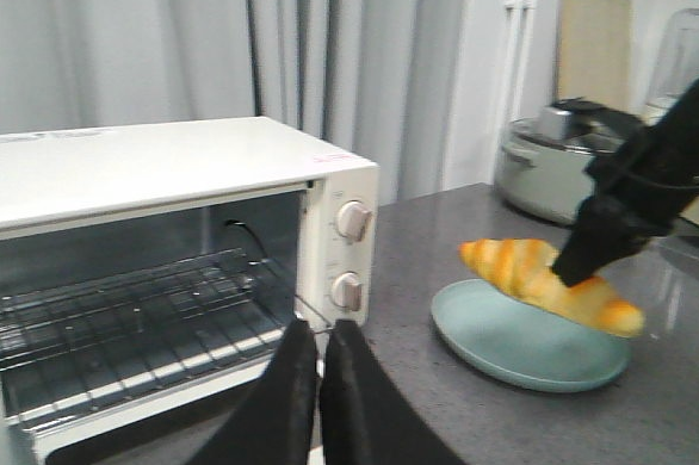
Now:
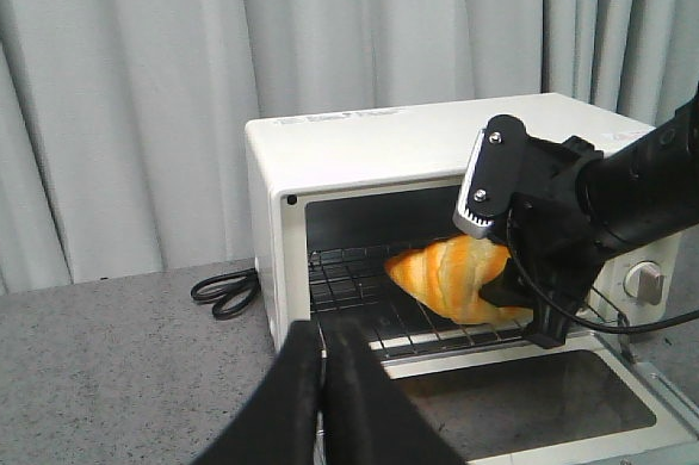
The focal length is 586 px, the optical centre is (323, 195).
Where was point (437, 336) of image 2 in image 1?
[153, 375]
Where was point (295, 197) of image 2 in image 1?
out of view
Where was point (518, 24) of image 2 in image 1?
[229, 47]
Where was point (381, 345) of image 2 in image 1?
[87, 396]
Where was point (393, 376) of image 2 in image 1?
[106, 428]
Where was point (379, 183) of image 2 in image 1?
[74, 215]
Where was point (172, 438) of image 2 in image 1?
out of view
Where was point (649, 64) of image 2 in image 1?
[345, 92]
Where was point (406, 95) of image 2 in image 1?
[116, 114]
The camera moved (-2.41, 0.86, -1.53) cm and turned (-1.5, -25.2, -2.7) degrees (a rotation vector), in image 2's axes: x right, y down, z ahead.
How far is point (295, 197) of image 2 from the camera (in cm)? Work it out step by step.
Match in image 1: out of view, so can't triangulate
Depth ≈ 43.3 cm
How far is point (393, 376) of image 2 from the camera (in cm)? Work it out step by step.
Match in image 1: (106, 428)
Lens distortion: small
Without the rotation = (106, 428) rotated by (1.5, 25.2, 2.7) degrees = (364, 393)
Shift in x = 364 − 393 = -29 px
Pixels from centre = 364 − 323 = 41 px
Depth = (focal length × move right − pixels from centre × move ahead) ÷ shift = (586 × (-2.41) − 41 × (-1.53)) ÷ (-29) = (-1412.26 − (-62.73)) ÷ (-29) = -1349.53 ÷ (-29) = 46.5 cm
